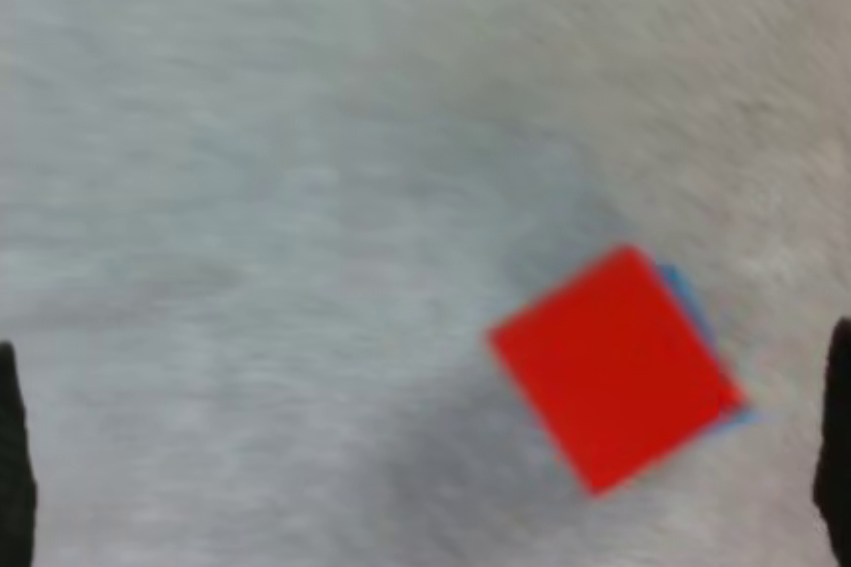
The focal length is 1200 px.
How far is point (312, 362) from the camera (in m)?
0.31
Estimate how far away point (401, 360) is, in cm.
31.0
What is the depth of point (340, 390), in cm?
31.0
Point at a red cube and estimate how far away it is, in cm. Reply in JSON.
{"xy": [615, 364], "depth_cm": 24.3}
